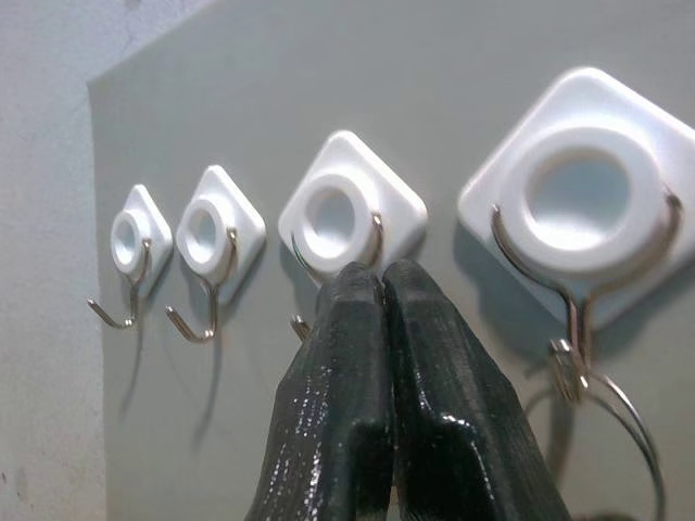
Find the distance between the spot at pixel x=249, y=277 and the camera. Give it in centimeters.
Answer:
16.0
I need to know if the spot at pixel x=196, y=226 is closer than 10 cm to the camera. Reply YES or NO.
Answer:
NO
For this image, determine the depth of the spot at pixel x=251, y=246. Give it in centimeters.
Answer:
15.5
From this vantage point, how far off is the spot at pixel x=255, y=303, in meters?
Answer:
0.158
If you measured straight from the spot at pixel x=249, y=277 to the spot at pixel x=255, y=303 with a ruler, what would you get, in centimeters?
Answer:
1.0
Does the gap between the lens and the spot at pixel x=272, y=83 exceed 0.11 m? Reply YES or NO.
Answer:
YES
